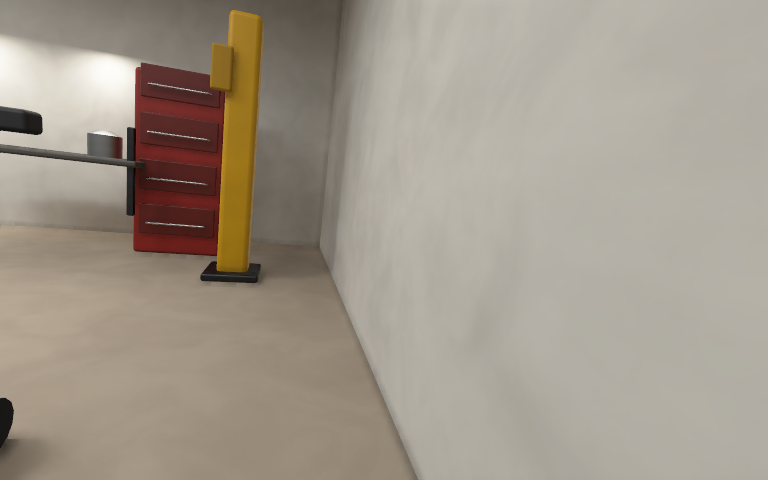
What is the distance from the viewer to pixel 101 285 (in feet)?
7.58

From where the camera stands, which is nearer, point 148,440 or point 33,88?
point 148,440

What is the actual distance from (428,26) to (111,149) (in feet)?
9.75

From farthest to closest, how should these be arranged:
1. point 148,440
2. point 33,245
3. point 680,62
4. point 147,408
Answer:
point 33,245, point 147,408, point 148,440, point 680,62

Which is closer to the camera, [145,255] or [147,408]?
[147,408]

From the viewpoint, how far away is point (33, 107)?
3.44 meters

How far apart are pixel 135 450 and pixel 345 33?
3.65 m

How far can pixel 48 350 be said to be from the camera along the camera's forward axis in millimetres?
1524

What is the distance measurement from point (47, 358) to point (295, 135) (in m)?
3.13

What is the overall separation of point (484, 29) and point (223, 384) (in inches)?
59.95

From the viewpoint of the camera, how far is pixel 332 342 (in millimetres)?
1919

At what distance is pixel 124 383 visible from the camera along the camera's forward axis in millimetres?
1371

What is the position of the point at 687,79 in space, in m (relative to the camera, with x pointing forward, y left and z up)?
(0.432, -0.364, 0.193)

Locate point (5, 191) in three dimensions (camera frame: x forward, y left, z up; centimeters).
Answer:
(350.9, 369.0, 47.3)

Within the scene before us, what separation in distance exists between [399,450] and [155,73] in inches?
130.17

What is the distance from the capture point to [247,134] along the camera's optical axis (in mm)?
2591

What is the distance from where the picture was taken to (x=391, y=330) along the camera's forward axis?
1450 mm

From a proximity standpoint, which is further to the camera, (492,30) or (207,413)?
(207,413)

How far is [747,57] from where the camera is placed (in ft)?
1.23

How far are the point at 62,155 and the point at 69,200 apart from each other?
1.24 meters

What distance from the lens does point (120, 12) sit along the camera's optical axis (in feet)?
11.41

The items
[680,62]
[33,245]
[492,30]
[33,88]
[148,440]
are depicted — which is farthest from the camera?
[33,88]

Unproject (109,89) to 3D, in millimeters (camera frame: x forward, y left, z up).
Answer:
(3570, 2723, 1493)
